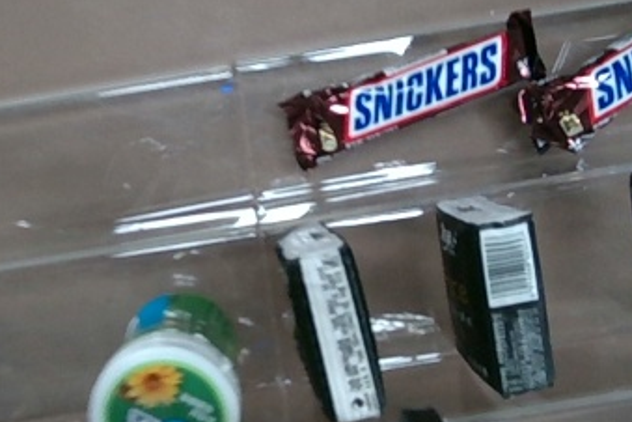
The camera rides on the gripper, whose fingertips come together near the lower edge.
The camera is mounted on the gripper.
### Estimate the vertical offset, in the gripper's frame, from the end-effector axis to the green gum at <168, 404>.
down: 0.047 metres

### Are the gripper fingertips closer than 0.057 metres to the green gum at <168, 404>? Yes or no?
no

